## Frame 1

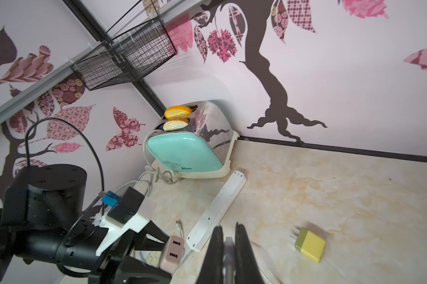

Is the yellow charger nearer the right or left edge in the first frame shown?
right
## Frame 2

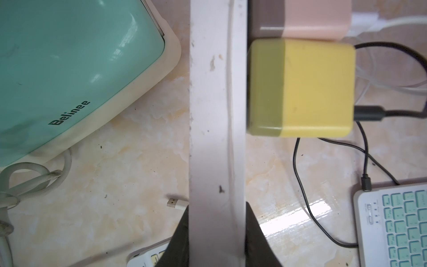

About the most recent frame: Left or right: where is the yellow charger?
right
